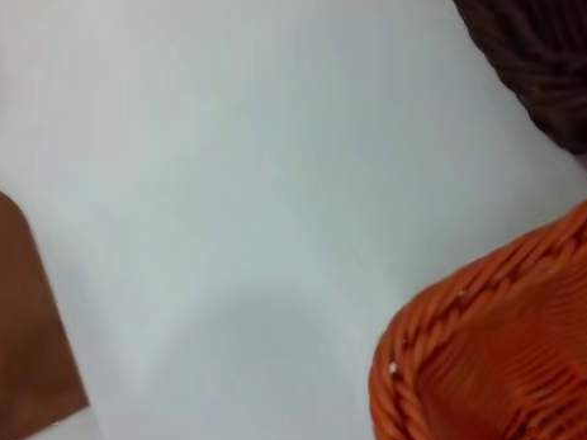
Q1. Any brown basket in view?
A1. yes

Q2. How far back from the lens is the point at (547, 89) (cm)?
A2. 23.5 centimeters

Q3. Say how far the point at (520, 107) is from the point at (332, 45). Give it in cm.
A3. 9.3 centimeters

